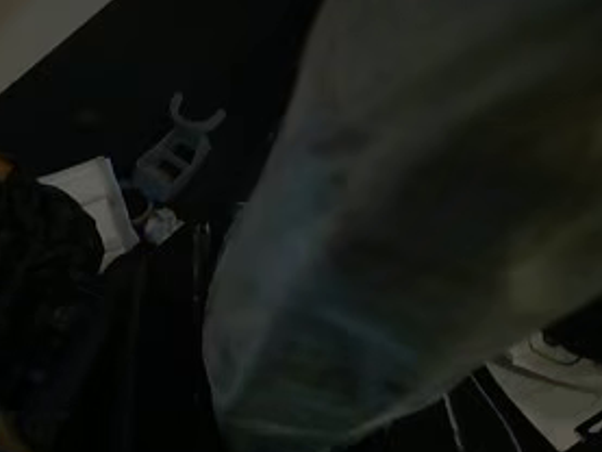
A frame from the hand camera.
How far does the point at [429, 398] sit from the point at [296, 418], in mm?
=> around 10 millimetres
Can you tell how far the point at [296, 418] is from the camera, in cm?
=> around 6.7 centimetres
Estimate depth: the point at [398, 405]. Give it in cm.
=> around 6.5 centimetres
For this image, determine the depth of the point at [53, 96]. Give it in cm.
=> around 71.3 centimetres
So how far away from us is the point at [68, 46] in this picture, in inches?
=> around 29.0 inches
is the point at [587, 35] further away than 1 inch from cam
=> yes
